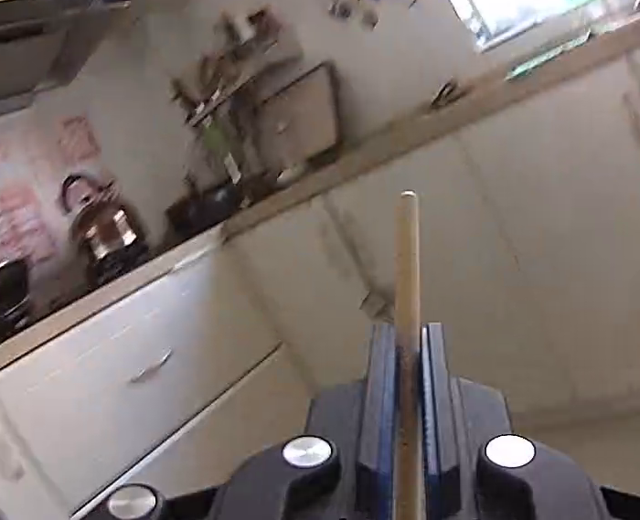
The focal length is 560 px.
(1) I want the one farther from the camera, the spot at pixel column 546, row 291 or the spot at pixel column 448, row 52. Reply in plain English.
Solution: When the spot at pixel column 546, row 291 and the spot at pixel column 448, row 52 are compared by camera distance, the farther is the spot at pixel column 448, row 52.
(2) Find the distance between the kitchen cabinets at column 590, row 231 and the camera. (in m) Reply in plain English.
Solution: Seen from the camera, the kitchen cabinets at column 590, row 231 lies at a depth of 0.97 meters.
